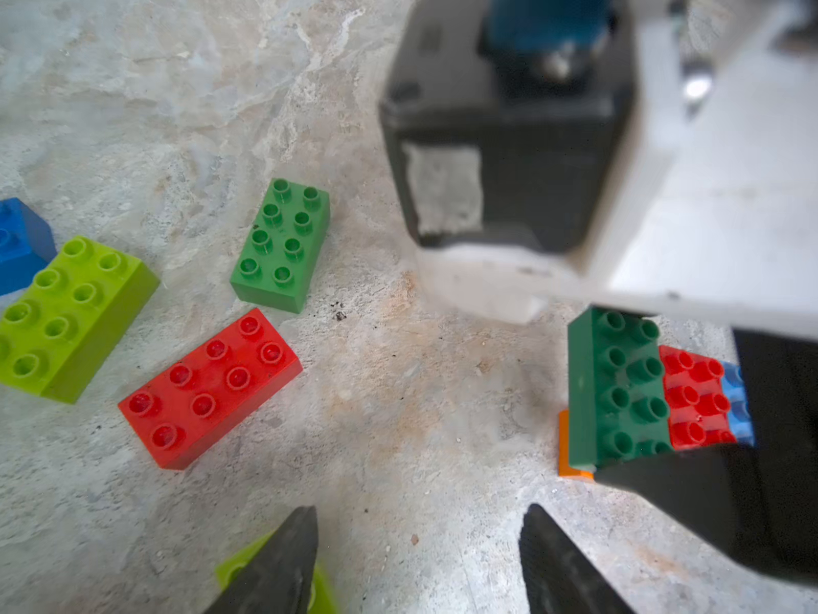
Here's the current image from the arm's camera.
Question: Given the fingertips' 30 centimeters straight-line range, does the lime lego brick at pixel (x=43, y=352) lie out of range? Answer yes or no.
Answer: no

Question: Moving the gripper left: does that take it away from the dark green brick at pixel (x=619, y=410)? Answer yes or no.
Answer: yes

